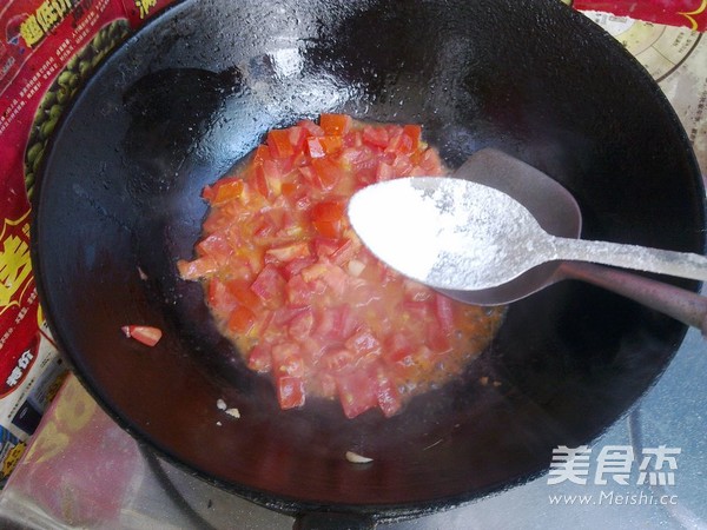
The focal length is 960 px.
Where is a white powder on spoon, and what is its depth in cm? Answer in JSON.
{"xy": [435, 230], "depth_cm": 29.1}
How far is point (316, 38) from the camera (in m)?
0.327
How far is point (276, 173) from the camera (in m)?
0.334
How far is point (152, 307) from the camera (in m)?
0.299
